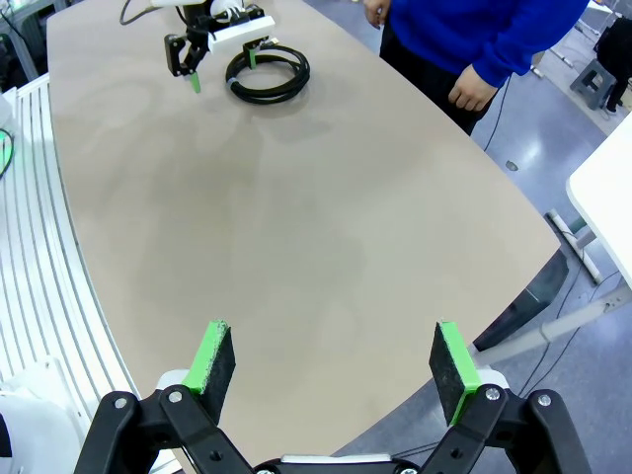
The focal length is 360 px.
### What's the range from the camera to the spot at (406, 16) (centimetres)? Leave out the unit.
75.9

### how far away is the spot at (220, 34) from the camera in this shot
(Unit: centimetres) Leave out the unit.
35.0

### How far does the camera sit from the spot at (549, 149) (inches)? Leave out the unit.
77.7

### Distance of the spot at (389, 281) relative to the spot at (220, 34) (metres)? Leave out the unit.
0.350

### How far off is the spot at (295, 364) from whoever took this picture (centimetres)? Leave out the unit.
35.3

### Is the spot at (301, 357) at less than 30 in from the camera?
yes

